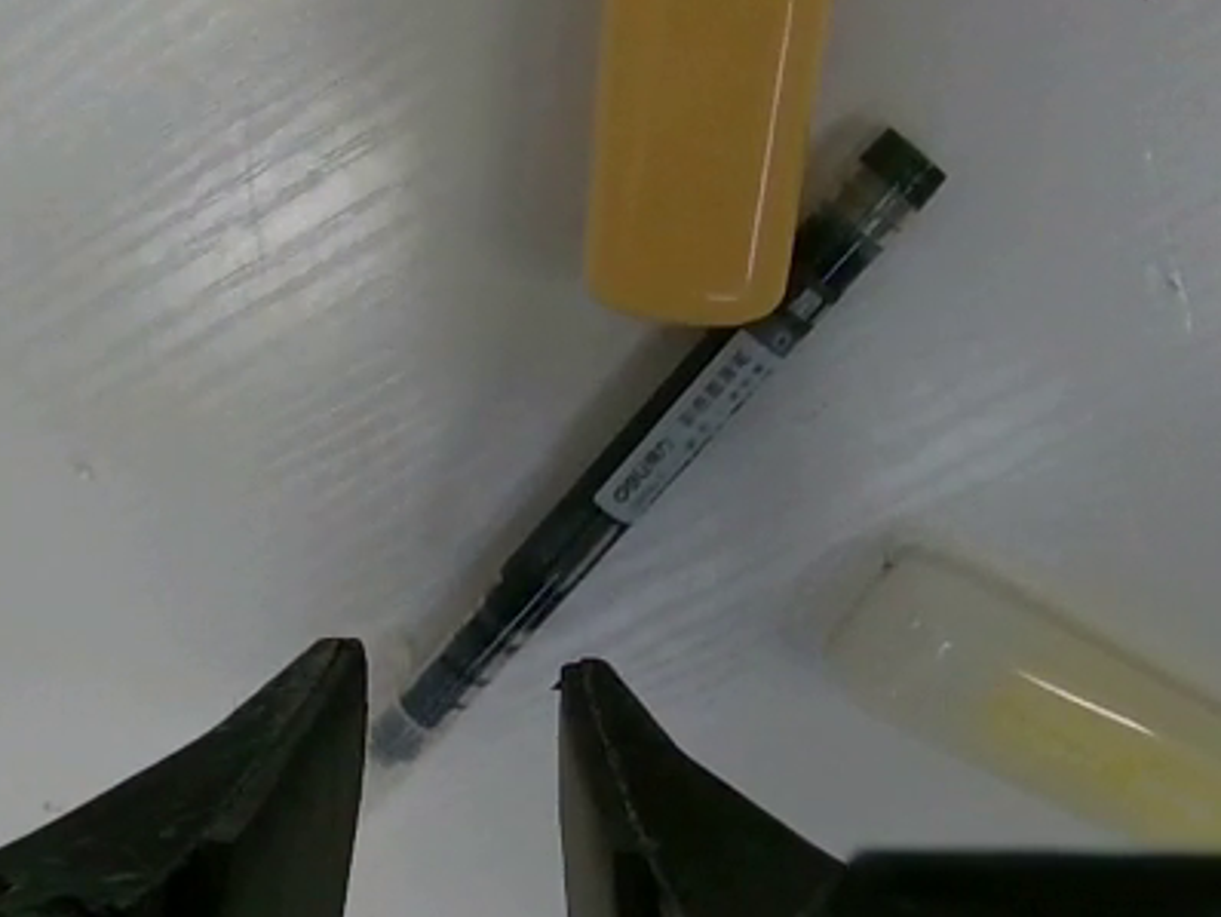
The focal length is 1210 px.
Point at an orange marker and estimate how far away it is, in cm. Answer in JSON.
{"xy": [710, 102], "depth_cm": 12.8}
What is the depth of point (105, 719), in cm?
19.4
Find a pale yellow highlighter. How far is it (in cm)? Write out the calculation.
Location: (1087, 719)
Edges: (1103, 827), (1181, 680)
Size in the image = √((1181 − 1103)² + (827 − 680)²) = 166 px
Real size ≈ 2.4 cm
Distance from the camera = focal length × real size ÷ size in the image = 1210 × 2.4 ÷ 166 = 17.5 cm
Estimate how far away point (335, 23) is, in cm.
14.2
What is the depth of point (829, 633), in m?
0.175
